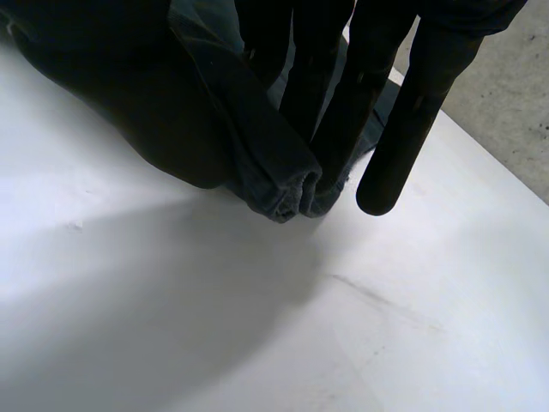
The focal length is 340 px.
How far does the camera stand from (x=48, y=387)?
0.10 meters

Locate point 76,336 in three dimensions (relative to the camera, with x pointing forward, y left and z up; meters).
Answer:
(0.109, 0.063, -0.044)

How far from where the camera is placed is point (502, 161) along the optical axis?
0.55 m

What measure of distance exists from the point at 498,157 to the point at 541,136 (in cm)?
6.2

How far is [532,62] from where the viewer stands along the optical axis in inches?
19.71

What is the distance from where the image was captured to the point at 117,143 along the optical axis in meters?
0.16

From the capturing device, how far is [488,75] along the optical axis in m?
0.54

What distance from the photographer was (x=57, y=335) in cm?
10.7

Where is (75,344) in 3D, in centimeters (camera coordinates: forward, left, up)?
(10.8, 6.3, -4.5)

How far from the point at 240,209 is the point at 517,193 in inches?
18.56

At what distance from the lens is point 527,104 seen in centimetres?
51.4

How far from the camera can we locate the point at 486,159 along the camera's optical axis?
523 mm

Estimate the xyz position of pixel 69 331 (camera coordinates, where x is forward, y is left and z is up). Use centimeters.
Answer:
(10.9, 6.6, -4.2)

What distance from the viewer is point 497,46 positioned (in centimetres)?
52.6
